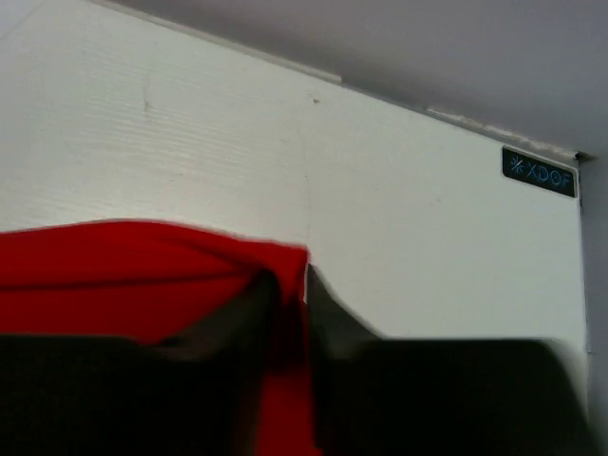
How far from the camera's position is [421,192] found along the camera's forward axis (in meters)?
0.337

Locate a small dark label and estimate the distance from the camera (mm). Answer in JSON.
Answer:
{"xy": [539, 172], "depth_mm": 401}

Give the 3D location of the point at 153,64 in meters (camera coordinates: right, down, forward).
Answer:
(-0.111, -0.124, 0.271)

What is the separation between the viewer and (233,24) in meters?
0.285

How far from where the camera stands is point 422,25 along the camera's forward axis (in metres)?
0.272

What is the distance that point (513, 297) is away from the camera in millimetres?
356

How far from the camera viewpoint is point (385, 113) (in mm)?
339

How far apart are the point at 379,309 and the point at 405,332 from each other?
3.0cm

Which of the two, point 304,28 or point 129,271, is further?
point 304,28

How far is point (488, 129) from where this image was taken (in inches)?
15.16

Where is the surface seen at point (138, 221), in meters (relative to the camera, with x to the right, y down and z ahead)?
(-0.109, -0.008, 0.244)

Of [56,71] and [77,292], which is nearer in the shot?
[77,292]

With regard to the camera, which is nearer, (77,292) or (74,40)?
(77,292)

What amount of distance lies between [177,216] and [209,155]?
52mm

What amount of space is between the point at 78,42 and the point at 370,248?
0.859 feet

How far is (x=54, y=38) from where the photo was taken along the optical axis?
24.9 cm

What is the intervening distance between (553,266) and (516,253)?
0.174 feet

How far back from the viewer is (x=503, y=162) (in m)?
0.383
